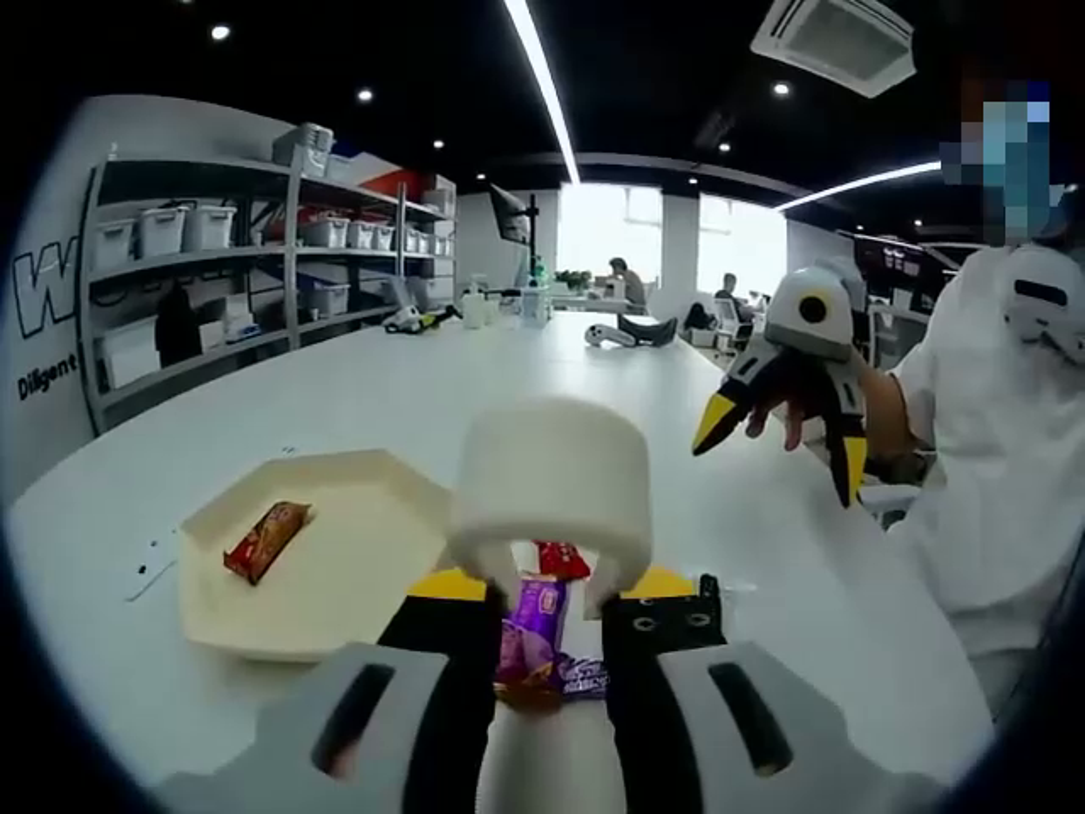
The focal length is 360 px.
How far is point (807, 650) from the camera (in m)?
0.122
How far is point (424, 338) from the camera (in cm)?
99.7
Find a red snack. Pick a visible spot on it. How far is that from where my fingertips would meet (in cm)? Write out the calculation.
Where the fingertips would meet: pixel (543, 545), depth: about 12.4 cm
Red snack: pixel (560, 558), depth: about 20.0 cm
Forward = object depth - fingertip depth = 20.0 - 12.4 = 7.6 cm
Right of the fingertips: about 0.8 cm
Down from the fingertips: about 4.0 cm
Total distance = sqrt(forward^2 + right^2 + down^2) = sqrt(7.6^2 + 0.8^2 + 4.0^2) = 8.6 cm
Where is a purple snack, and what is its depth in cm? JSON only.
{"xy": [526, 682], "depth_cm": 11.7}
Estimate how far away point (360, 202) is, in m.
2.563
